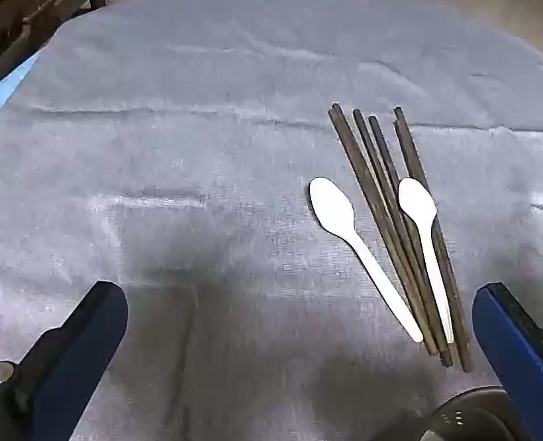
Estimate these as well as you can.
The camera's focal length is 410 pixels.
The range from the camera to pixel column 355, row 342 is 28.4 centimetres.
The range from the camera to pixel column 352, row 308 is 30.3 centimetres.
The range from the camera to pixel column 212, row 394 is 25.2 centimetres.
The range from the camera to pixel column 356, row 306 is 30.4 centimetres.
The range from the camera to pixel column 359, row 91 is 51.5 centimetres.
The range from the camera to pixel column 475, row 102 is 52.8 centimetres.
